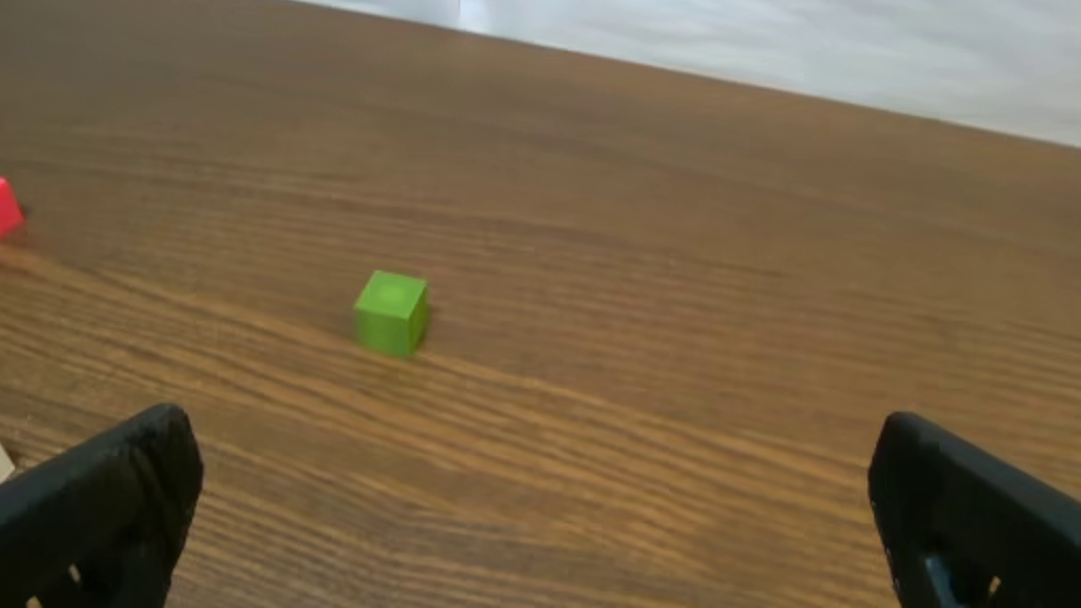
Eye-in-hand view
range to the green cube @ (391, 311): 12 in
